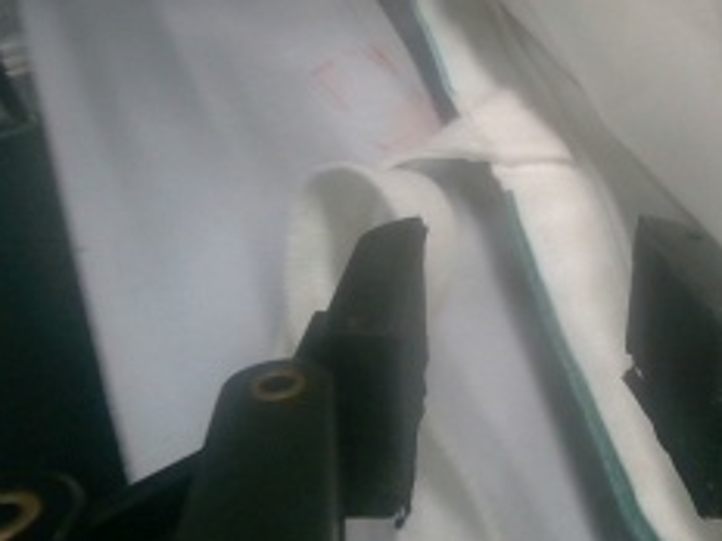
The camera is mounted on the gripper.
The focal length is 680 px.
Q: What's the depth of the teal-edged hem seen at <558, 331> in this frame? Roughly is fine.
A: 165 mm
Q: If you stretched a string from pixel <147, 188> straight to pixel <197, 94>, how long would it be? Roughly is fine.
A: 39 mm
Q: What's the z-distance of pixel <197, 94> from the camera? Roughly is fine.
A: 232 mm
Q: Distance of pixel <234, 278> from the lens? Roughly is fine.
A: 196 mm
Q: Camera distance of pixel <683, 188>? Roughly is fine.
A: 167 mm
